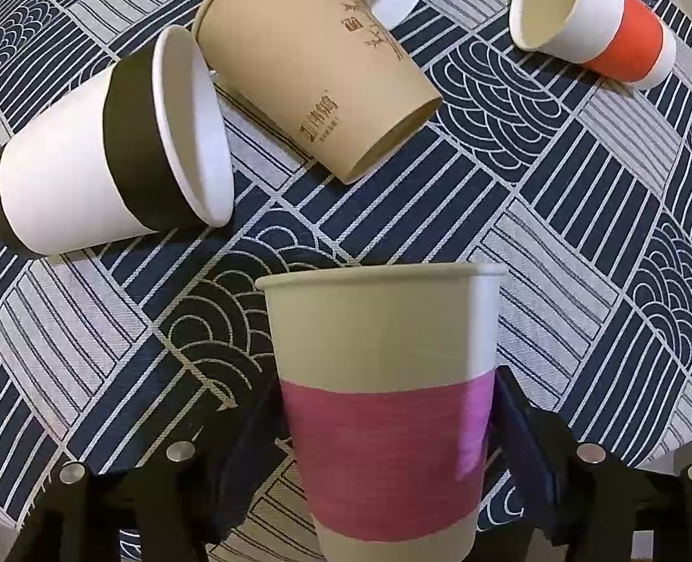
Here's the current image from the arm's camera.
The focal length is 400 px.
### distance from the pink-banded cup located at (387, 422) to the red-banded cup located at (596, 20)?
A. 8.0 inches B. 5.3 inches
A. 8.0 inches

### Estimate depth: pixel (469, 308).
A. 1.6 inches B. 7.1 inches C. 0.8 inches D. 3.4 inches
D. 3.4 inches

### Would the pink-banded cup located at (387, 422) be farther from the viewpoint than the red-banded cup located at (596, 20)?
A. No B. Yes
A. No

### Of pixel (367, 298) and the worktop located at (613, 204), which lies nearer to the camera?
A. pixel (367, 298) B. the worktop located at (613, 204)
A. pixel (367, 298)

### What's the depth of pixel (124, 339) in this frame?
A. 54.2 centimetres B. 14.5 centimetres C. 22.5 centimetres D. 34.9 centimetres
B. 14.5 centimetres

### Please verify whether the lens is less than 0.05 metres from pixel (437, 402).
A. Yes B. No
B. No

